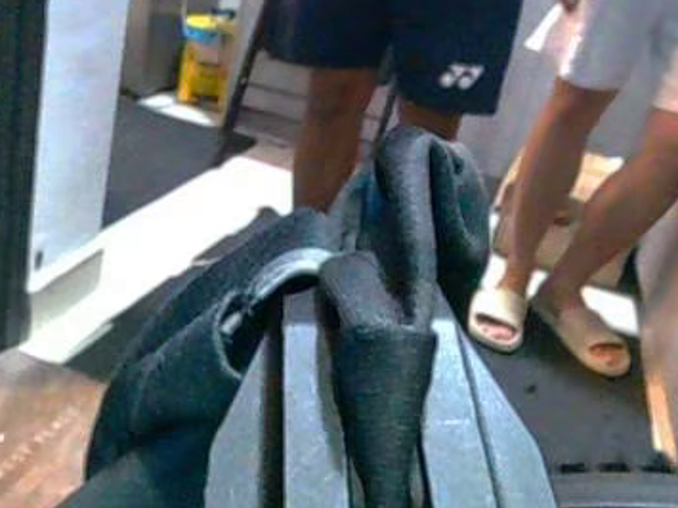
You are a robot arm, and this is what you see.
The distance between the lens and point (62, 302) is 1.207 meters.
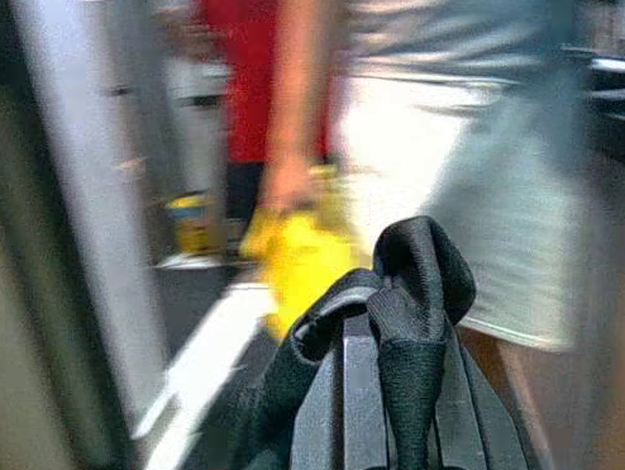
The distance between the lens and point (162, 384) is 1.328 meters.
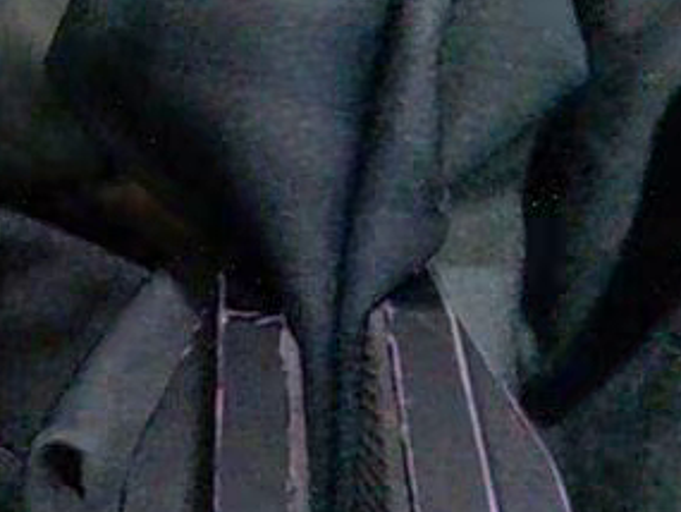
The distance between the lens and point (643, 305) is 0.103 meters.
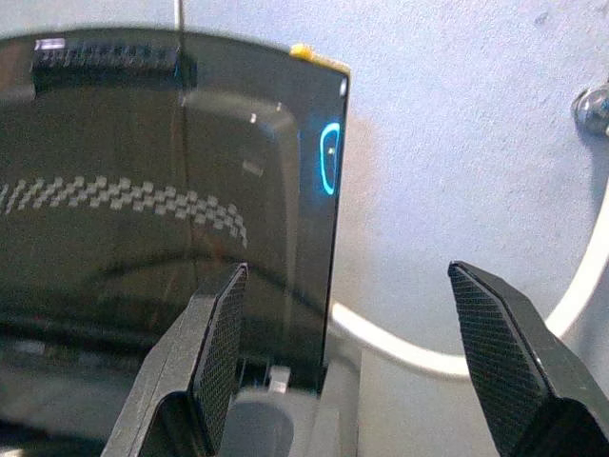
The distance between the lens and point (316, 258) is 0.309 meters.
